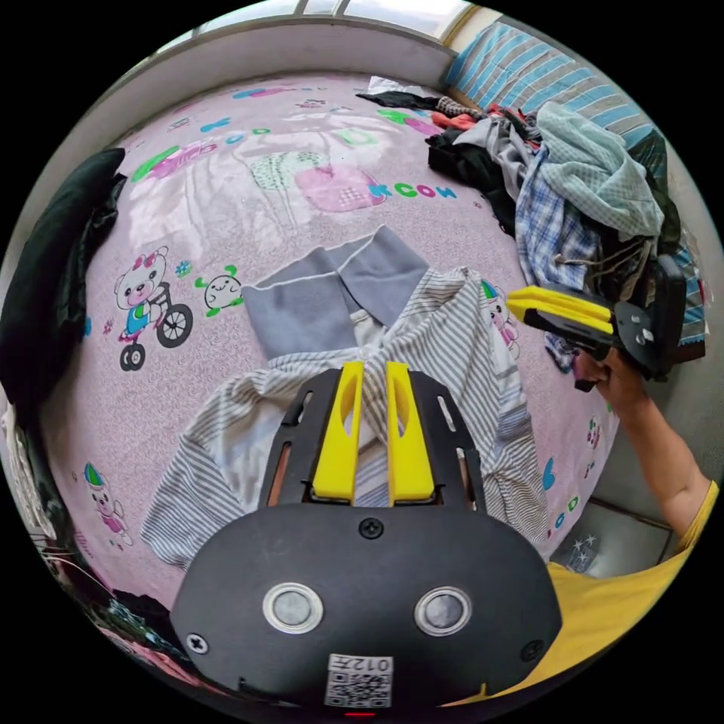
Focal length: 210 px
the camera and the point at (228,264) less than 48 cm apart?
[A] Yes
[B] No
A
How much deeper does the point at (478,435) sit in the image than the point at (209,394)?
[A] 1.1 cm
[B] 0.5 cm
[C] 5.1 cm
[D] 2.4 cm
C
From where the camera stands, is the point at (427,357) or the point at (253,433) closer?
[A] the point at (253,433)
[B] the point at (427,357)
A
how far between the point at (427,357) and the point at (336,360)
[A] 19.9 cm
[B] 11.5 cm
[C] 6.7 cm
B
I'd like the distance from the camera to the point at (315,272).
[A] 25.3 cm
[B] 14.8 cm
A
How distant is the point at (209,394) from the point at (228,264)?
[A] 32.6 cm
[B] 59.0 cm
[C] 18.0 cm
C
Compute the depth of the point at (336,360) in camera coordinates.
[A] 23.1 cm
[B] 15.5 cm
A
